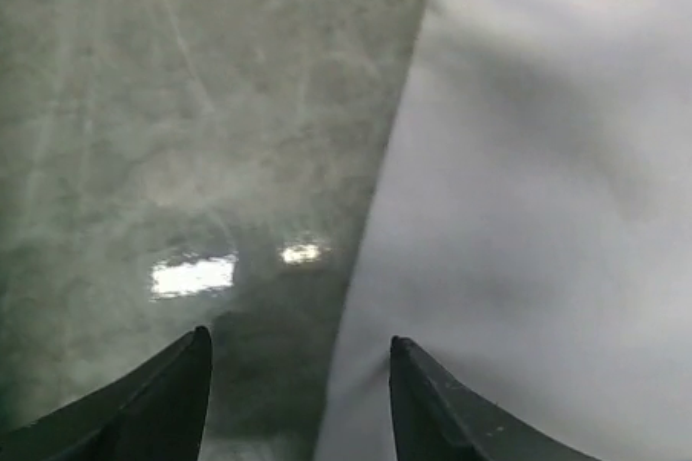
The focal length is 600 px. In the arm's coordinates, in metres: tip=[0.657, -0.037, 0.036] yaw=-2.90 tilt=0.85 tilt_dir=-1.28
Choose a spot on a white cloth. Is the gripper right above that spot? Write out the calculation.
White cloth: at (591, 230)
Where the gripper would land: (301, 343)
Gap right in the picture: about 0.072 m
Gap up in the picture: about 0.031 m
Picture right, in the arm's axes = (cos(yaw), sin(yaw)) = (cos(-2.90), sin(-2.90)) = (-0.971, -0.239)
Picture up, in the arm's axes = (-sin(yaw), cos(yaw)) = (0.239, -0.971)
Move = gap right * picture right + gap up * picture up = 0.072 * (-0.971, -0.239) + 0.031 * (0.239, -0.971) = (-0.063, -0.047) m
Goal = tip + move = (0.657, -0.037) + (-0.063, -0.047) = (0.594, -0.084) m
Length of the move = sqrt((-0.063)^2 + (-0.047)^2) = 0.079 m
Lined up (within 0.02 m)? 0.079 >= 0.02, so no
